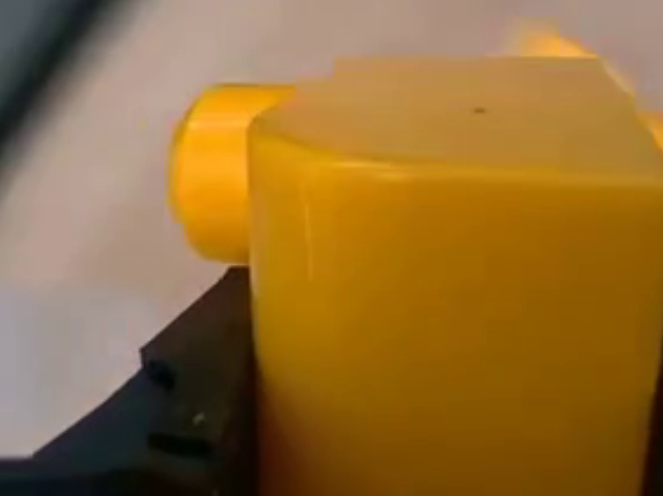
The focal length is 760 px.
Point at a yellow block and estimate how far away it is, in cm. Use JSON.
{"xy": [464, 186], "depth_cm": 6.6}
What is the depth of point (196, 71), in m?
0.353
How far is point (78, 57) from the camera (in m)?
0.372
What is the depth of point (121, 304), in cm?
35.5
